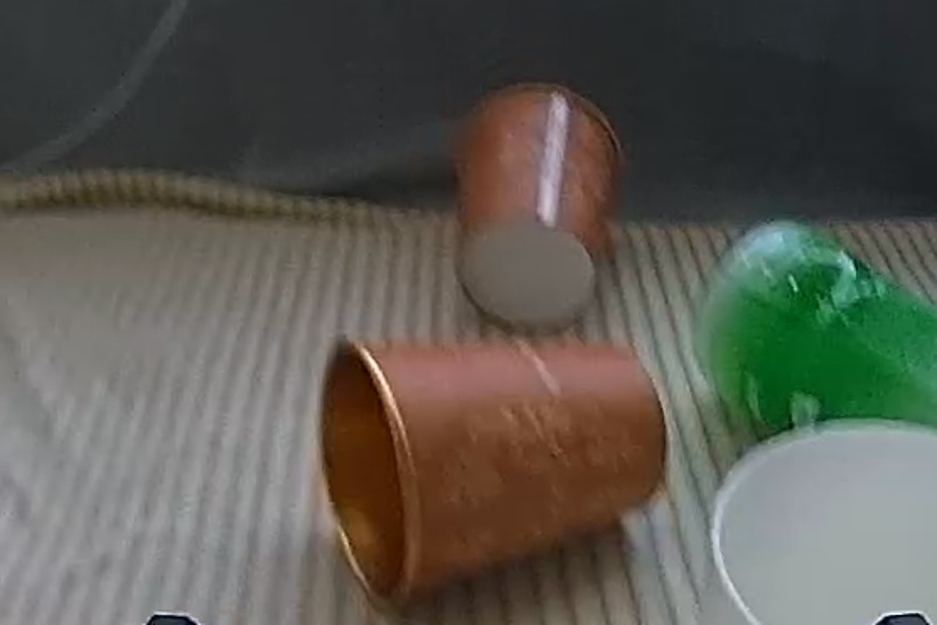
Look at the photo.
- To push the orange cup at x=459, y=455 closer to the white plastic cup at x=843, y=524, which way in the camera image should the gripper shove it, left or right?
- right
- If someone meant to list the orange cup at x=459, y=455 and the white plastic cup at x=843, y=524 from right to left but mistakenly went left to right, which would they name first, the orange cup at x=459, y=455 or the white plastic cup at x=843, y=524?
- the orange cup
